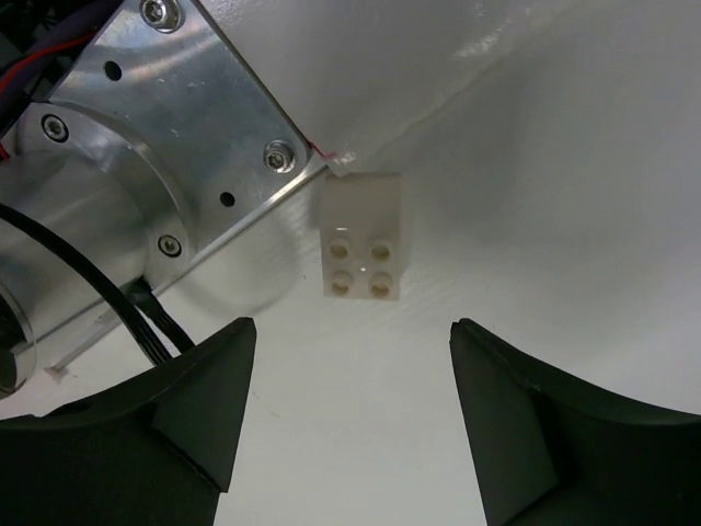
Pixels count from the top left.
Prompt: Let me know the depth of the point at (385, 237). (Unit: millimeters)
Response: 166 mm

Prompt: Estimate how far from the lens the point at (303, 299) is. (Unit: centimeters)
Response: 20.6 cm

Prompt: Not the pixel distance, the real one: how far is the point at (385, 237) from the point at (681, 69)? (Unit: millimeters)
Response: 114 mm

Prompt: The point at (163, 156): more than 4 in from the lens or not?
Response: yes

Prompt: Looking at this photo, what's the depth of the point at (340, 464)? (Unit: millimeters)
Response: 257 mm

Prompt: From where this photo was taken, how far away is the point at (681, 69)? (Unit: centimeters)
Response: 14.2 cm

